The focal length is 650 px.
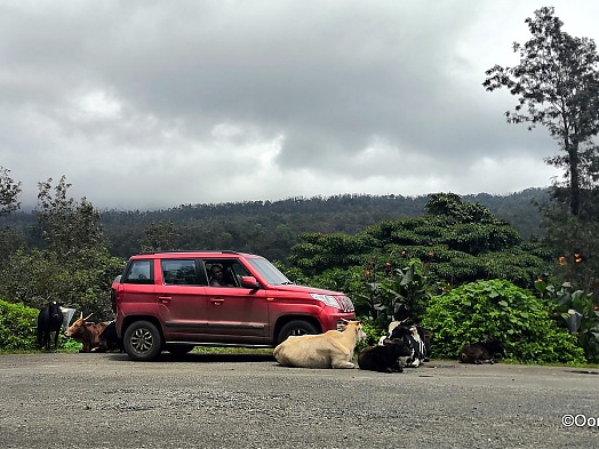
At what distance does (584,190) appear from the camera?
35.4 metres

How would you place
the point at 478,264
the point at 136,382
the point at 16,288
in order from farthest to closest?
1. the point at 478,264
2. the point at 16,288
3. the point at 136,382

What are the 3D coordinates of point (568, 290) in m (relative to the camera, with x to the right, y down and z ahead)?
(5.56, 1.38, 14.07)

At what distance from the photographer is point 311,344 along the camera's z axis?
9685 mm

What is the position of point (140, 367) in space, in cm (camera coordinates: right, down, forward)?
(-243, 218, 974)

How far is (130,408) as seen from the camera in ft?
19.7

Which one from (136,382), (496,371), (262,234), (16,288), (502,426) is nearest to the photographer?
(502,426)

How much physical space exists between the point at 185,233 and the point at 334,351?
5925cm

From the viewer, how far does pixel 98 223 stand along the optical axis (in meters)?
38.2

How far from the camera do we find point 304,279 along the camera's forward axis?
31.7m

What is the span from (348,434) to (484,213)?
37.7 m

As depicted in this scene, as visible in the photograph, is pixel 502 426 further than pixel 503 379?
No

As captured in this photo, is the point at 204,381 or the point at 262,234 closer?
the point at 204,381

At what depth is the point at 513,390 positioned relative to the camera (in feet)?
25.0

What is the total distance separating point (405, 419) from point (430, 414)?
0.38m

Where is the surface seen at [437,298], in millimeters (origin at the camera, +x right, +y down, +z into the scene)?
(2741, 1491, 13348)

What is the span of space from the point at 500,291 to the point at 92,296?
16.6m

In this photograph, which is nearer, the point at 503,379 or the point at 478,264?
the point at 503,379

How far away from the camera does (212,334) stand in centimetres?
1066

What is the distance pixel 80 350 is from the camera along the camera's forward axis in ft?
44.1

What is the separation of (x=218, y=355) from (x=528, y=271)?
2431 cm

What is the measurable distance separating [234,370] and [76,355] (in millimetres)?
4504

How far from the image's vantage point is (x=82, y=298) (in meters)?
24.4
